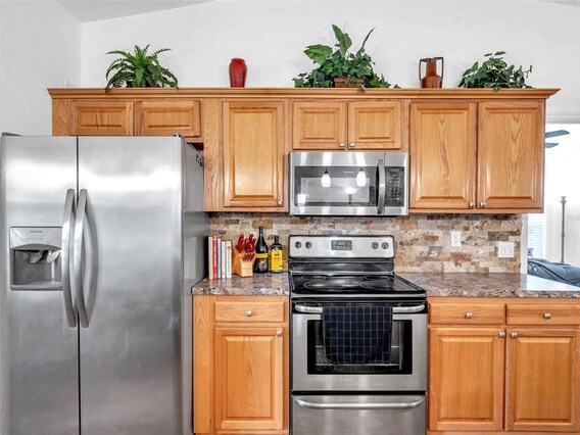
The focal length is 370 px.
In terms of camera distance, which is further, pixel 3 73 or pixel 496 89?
pixel 496 89

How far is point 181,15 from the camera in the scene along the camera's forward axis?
2753 millimetres

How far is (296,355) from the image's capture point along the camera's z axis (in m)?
2.07

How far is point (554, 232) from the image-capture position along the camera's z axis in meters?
5.94

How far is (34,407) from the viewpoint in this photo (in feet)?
5.85

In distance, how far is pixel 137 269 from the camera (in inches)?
71.3

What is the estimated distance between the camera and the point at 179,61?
9.02ft

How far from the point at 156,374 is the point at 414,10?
3.00m

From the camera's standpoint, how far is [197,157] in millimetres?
2248

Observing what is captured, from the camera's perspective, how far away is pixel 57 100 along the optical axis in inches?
92.8

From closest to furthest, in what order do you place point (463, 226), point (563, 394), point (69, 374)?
point (69, 374)
point (563, 394)
point (463, 226)

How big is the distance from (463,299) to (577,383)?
77cm

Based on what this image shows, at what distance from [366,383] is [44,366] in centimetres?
167

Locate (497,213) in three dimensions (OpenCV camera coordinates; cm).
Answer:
(146, -3, 265)

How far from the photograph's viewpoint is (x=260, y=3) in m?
2.78

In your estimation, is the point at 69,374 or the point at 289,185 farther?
the point at 289,185

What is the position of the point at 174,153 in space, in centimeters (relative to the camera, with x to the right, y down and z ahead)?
(-59, -32, 184)

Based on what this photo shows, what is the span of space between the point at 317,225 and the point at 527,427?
1.71 m

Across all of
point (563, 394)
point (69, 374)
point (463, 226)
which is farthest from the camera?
point (463, 226)

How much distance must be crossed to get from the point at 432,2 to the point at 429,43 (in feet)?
1.02

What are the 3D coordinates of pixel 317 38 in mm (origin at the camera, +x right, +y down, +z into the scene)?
(200, -1343, 2773)

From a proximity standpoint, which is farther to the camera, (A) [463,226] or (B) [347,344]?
(A) [463,226]

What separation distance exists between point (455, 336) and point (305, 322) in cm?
85
